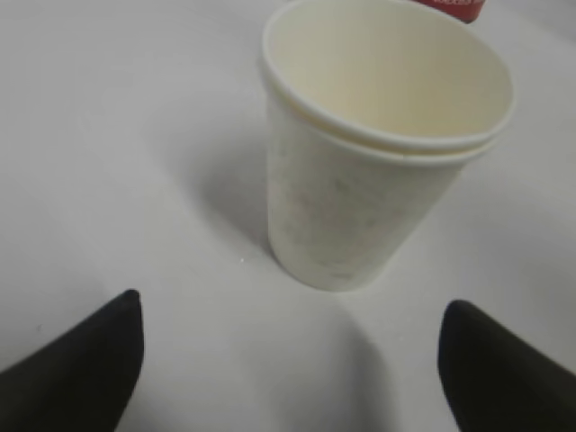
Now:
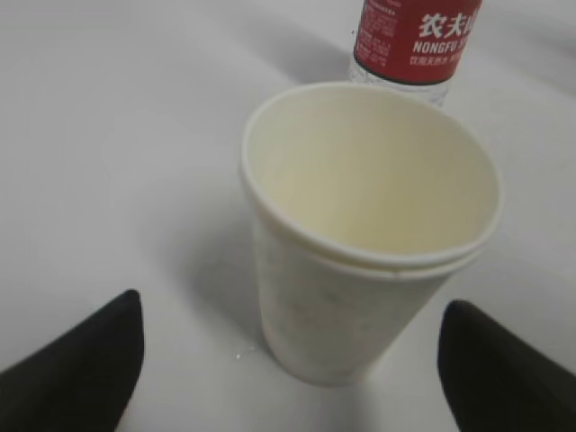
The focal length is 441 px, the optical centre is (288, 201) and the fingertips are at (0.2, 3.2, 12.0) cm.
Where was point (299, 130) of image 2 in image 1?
[316, 30]
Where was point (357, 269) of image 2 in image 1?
[371, 151]
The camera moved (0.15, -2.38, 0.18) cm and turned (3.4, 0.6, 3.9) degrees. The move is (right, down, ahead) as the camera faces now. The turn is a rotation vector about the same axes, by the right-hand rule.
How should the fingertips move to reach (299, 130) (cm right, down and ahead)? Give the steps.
Match in image 1: (316, 30)
Lens distortion: small
Corrected for the turn = (316, 30) rotated by (-3.4, -0.6, -3.9) degrees = (300, 58)
Disparity in y = 58 - 130 = -72 px
Pixels from centre = 58 - 201 = -143 px
Depth = (focal length · move down - pixels from centre · move ahead) / disparity = (441 · (-2.38) - (-143) · 0.18) / (-72) = (-1049.58 - (-25.74)) / (-72) = -1023.84 / (-72) = 14.2 cm
Right of the camera = (x - centre x) · depth / focal length = (299 - 288) · 14.2 / 441 = 0.4 cm
Down from the camera = (y - centre y) · depth / focal length = (130 - 201) · 14.2 / 441 = -2.3 cm
From the fingertips = (right, down, depth) - fingertips = (0.4, -2.3, 14.2) - (0.2, 3.2, 12.0) = (0.2, -5.5, 2.2) cm
Would closing now pinch that exact spot? no
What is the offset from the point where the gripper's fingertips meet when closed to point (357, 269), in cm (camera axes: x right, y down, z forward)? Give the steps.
Match in image 1: (371, 151)
Lens distortion: small
Corrected for the turn = (371, 151) rotated by (-3.4, -0.6, -3.9) degrees = (363, 172)
Disparity in y = 172 - 269 = -97 px
Pixels from centre = 172 - 201 = -29 px
Depth = (focal length · move down - pixels from centre · move ahead) / disparity = (441 · (-2.38) - (-29) · 0.18) / (-97) = (-1049.58 - (-5.22)) / (-97) = -1044.36 / (-97) = 10.8 cm
Right of the camera = (x - centre x) · depth / focal length = (357 - 288) · 10.8 / 441 = 1.7 cm
Down from the camera = (y - centre y) · depth / focal length = (269 - 201) · 10.8 / 441 = 1.7 cm
From the fingertips = (right, down, depth) - fingertips = (1.7, 1.7, 10.8) - (0.2, 3.2, 12.0) = (1.5, -1.5, -1.2) cm
Would closing now pinch that exact spot? no
